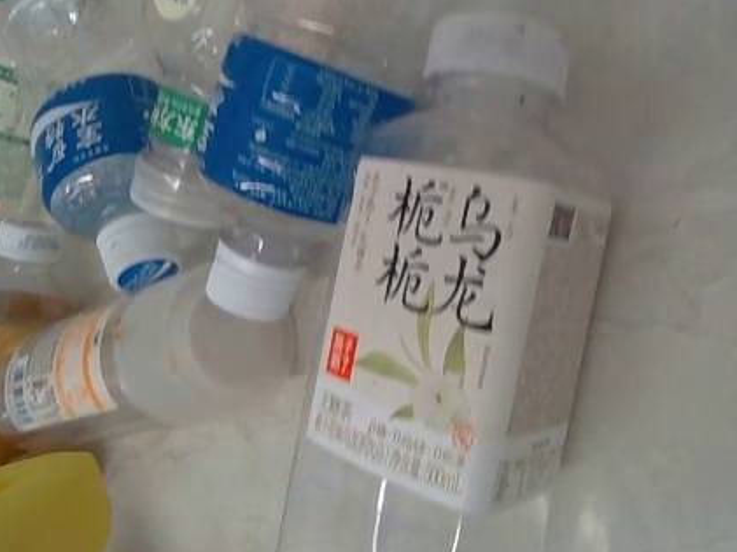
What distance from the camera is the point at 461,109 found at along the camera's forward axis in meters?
0.18

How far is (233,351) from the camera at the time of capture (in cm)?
25.2

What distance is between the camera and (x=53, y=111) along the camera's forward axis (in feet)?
0.99

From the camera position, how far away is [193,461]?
32.2 centimetres

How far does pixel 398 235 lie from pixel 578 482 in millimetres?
88

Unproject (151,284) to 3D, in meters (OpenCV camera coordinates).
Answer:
(-0.083, 0.003, 0.275)

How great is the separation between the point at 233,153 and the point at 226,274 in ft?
0.15

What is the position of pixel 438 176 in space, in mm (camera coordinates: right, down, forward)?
(18, -25, 173)

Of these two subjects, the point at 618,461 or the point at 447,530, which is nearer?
the point at 618,461

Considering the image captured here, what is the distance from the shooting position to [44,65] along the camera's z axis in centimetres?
39.2

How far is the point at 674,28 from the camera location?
7.10 inches

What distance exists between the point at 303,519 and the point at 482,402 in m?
0.14

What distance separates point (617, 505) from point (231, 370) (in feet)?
0.44

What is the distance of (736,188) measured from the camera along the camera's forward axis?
0.554ft

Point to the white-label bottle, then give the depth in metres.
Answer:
(470, 311), 0.166 metres

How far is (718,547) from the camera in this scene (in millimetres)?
170

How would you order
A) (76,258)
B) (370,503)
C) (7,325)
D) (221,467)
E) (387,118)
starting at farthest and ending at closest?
1. (76,258)
2. (7,325)
3. (221,467)
4. (370,503)
5. (387,118)

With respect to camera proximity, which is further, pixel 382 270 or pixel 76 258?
pixel 76 258
